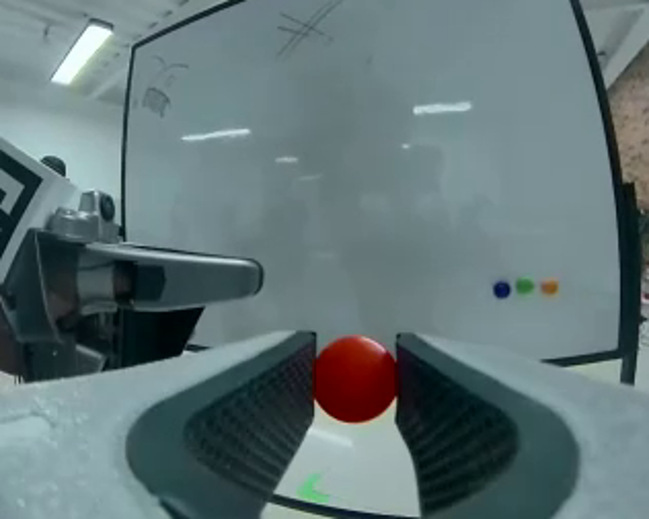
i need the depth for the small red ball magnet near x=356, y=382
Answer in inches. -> I'd say 4.5 in.
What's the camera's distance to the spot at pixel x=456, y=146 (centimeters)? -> About 49.3 cm from the camera.
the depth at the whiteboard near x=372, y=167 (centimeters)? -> Estimated at 55.5 cm.
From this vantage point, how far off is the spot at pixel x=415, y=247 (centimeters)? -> It's about 55.0 cm away.
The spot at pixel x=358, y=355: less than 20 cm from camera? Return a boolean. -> true
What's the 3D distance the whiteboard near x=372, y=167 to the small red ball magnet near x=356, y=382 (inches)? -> Somewhere around 19.6 in.
